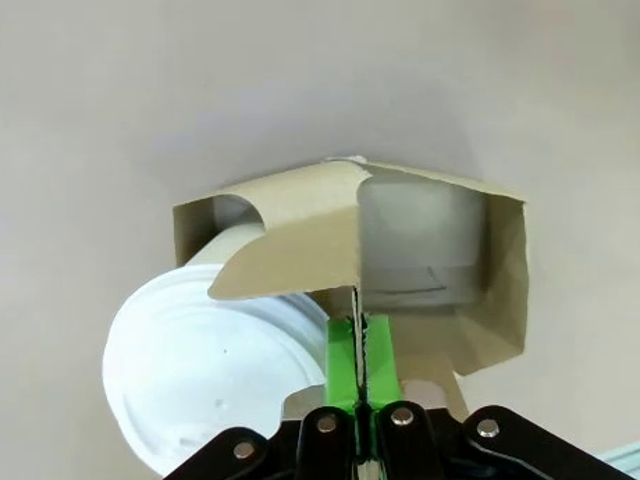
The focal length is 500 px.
### Quick one: depth of the spot at pixel column 41, row 230?
0.335 meters or so.

### Could you tell me how far apart the spot at pixel column 91, row 298 and the spot at pixel column 176, row 123 really are?
Somewhere around 0.141 meters.

### In this picture, how far from the camera is the spot at pixel column 130, row 102?
That's 0.317 meters.

### Distance of the spot at pixel column 294, row 57 from the lens?
I'd estimate 0.309 meters.

### distance the spot at pixel column 41, row 230 and the spot at pixel column 505, row 386
approx 0.360 meters

### In the actual world, the spot at pixel column 148, row 109 is how far from the spot at pixel column 294, row 57?
Roughly 0.103 meters in a straight line.

### Say the depth of the spot at pixel column 148, row 109.
I'd say 0.317 meters.

